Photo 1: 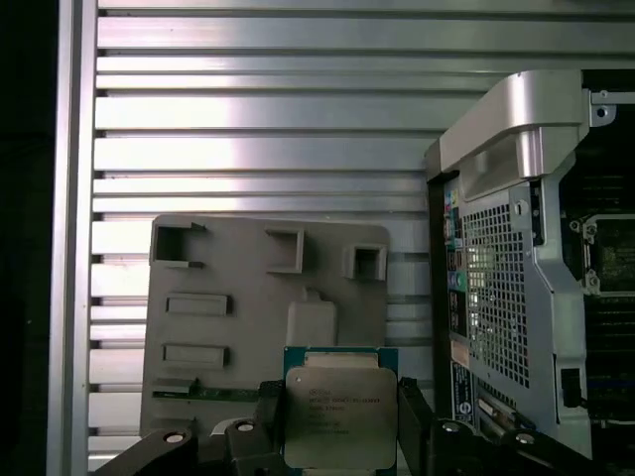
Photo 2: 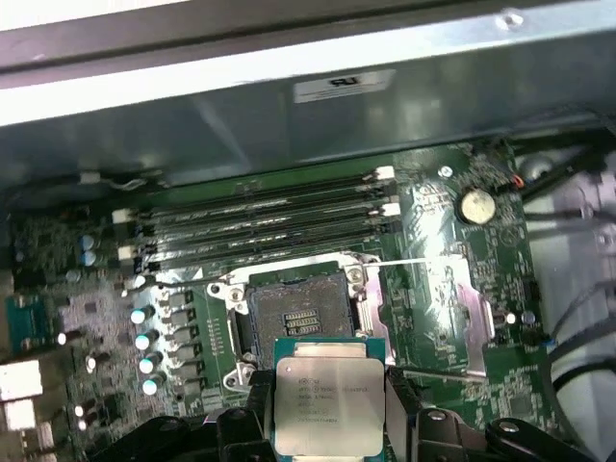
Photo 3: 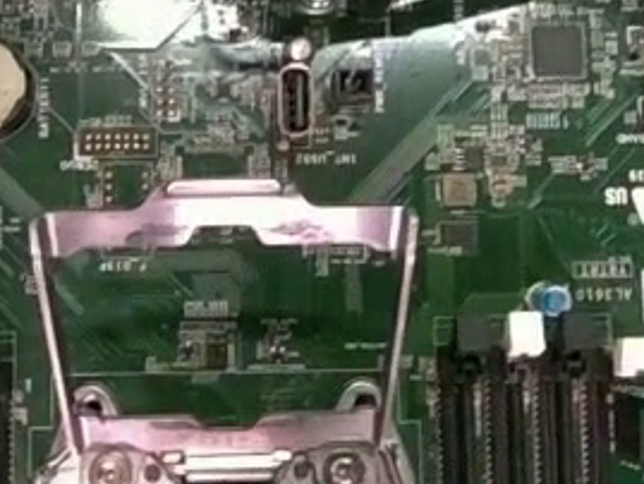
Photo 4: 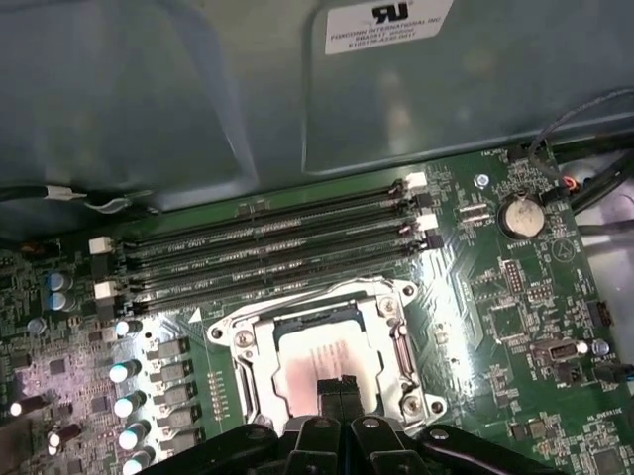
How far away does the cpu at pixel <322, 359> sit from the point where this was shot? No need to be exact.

18 cm.

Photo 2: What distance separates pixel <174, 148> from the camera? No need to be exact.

Close to 16 cm.

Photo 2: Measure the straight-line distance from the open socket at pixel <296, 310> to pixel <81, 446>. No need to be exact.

I get 15 cm.

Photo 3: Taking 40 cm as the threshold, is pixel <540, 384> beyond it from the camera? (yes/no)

no

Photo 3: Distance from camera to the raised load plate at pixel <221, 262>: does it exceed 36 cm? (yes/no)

no

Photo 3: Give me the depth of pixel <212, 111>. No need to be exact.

20 cm from the camera.

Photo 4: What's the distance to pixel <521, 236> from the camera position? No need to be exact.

It's 20 cm away.

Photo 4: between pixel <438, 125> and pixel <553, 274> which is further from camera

The more distant is pixel <553, 274>.

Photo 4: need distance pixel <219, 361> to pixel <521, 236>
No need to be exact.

Around 16 cm, point to point.

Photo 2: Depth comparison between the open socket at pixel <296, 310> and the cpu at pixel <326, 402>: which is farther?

The open socket is the more distant one.

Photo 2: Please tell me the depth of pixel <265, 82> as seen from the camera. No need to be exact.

Maybe 8 cm.

